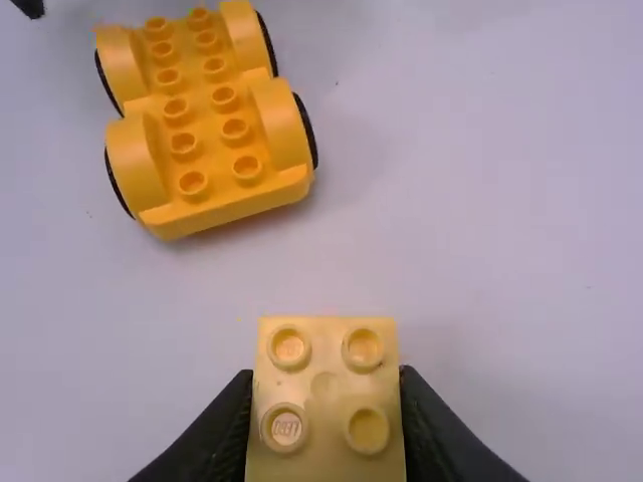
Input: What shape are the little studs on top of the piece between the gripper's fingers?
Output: Round
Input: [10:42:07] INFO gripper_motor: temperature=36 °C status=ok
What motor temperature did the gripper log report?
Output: 36 °C
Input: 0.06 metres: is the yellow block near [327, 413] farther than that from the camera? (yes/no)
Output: yes
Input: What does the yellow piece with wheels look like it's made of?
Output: Plastic
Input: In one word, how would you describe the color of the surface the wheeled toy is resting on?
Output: White
